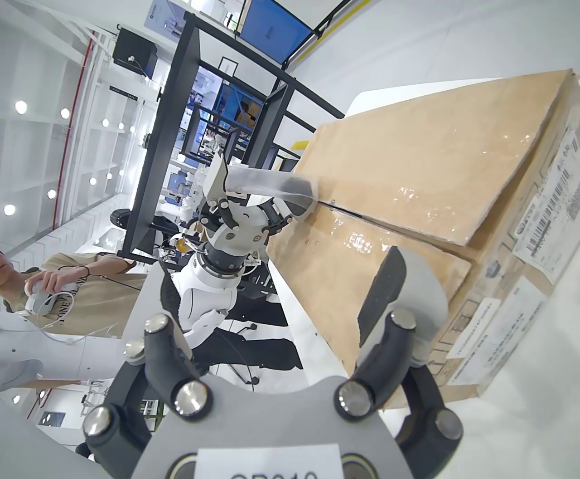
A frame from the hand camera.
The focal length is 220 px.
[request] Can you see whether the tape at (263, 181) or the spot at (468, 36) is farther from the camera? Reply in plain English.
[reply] The spot at (468, 36) is the farther one.
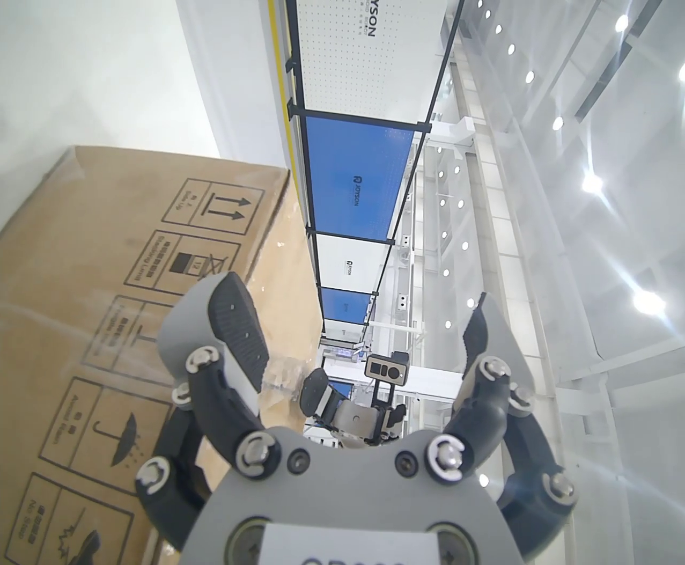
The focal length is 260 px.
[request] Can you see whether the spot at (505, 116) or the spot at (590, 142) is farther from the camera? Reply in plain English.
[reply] The spot at (505, 116) is the farther one.
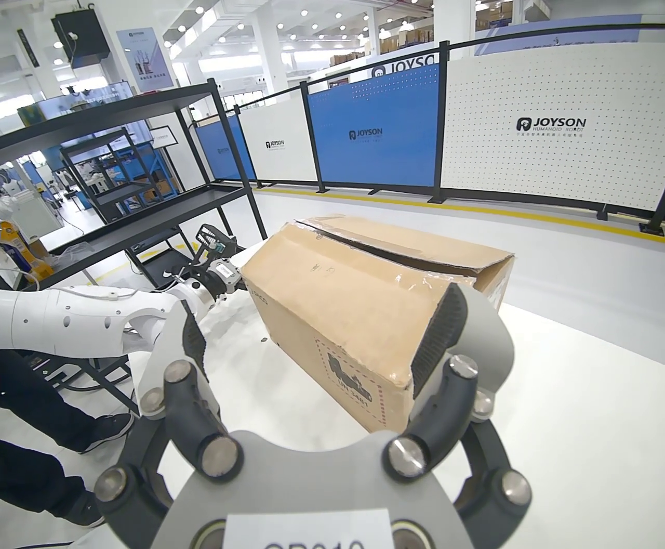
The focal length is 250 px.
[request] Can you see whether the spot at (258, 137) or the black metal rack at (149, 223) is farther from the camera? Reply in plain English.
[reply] The spot at (258, 137) is the farther one.
